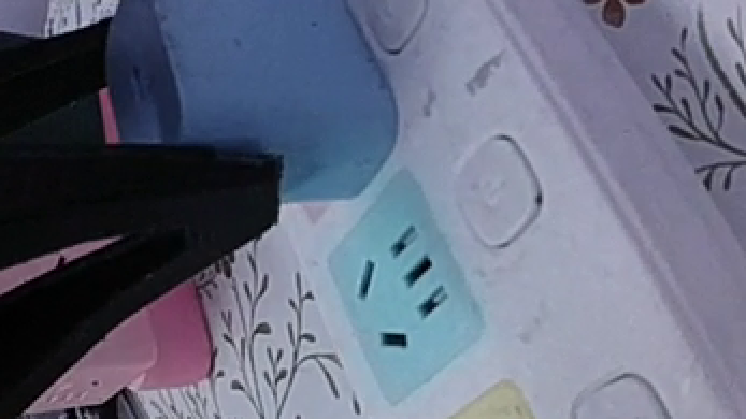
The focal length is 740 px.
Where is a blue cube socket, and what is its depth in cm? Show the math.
Location: (398, 276)
Edge pixels: (363, 212), (441, 371)
Size in pixels = sqrt((441 - 363)^2 + (371 - 212)^2) = 177 px
True size: about 3.4 cm
Distance = focal length * true size / size in pixels = 740 * 3.4 / 177 = 14.2 cm
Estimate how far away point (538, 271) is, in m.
0.109
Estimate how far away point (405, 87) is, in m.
0.128
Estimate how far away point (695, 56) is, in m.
0.120
